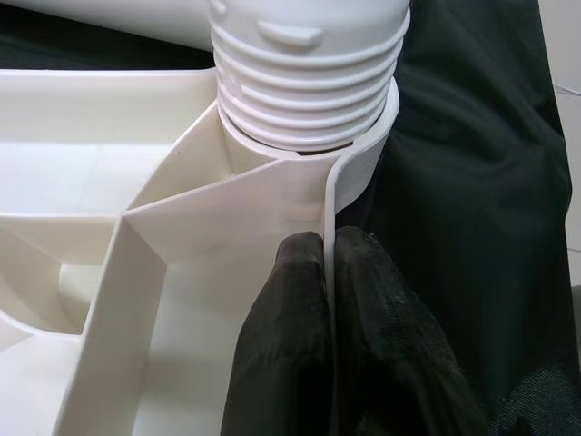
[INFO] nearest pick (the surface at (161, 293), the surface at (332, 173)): surface at (332, 173)
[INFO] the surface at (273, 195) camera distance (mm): 126
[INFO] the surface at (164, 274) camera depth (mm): 143
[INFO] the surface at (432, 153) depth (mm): 152
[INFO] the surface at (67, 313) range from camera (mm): 136
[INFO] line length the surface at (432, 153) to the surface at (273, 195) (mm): 71
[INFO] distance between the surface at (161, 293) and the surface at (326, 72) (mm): 99
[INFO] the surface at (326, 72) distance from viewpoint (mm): 92
